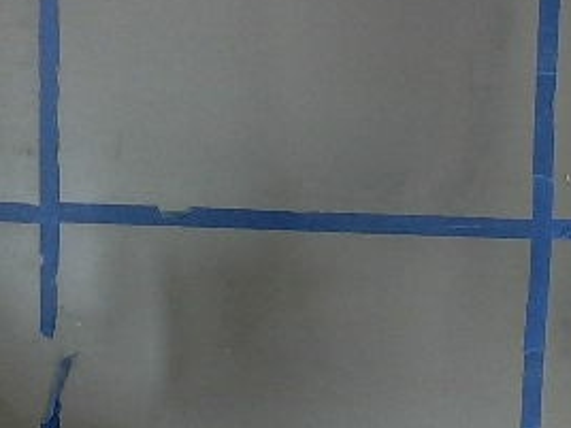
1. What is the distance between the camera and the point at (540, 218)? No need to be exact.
It's 48 centimeters away.
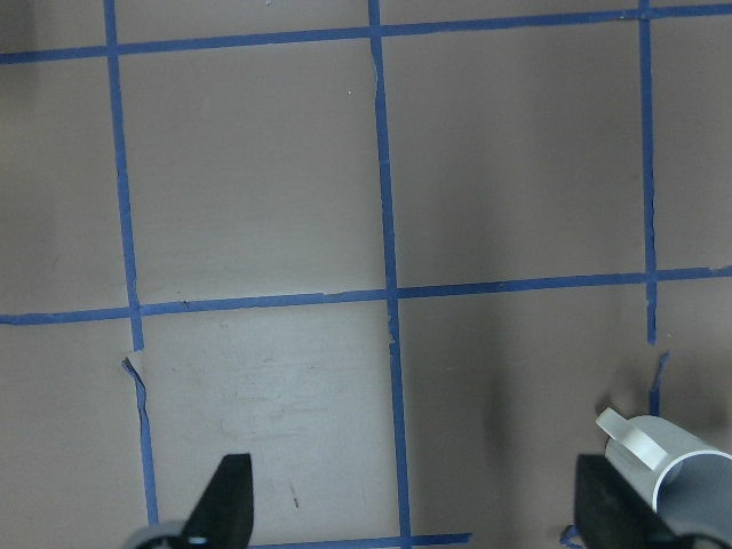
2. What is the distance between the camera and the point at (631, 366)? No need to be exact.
It's 50 centimeters away.
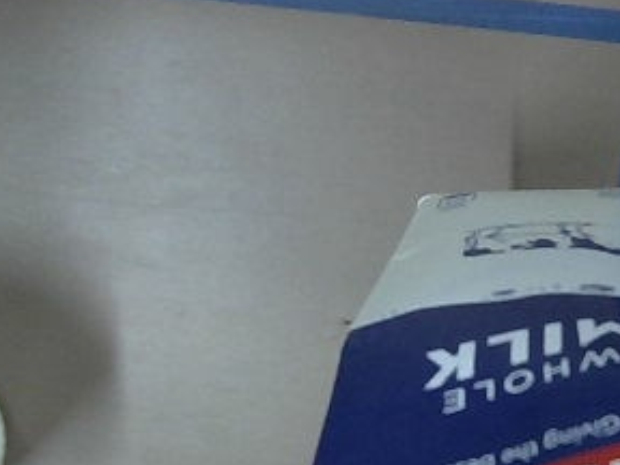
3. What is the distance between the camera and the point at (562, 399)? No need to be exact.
It's 15 centimeters away.
